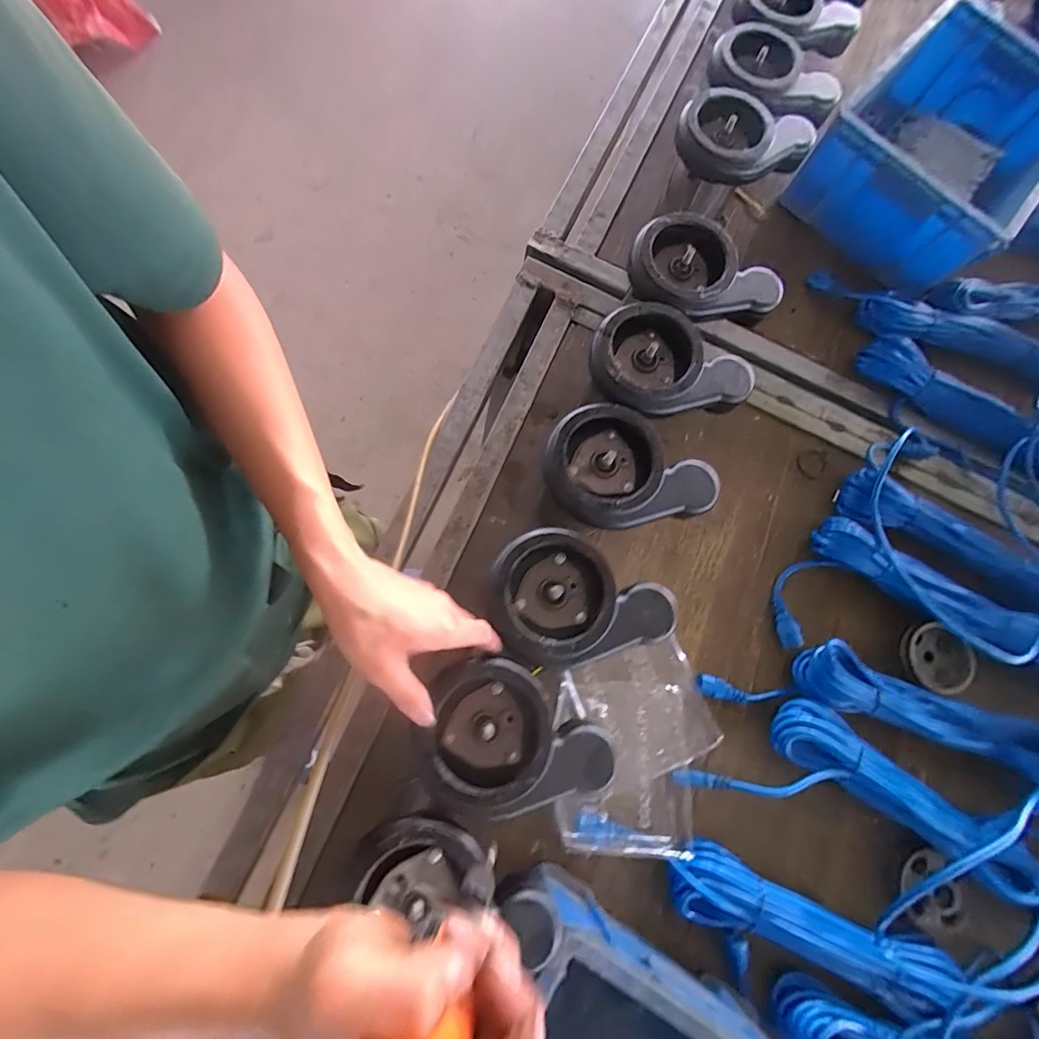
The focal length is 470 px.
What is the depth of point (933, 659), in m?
0.612
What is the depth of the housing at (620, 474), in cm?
45.9
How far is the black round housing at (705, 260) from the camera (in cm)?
52.5
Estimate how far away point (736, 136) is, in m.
0.555
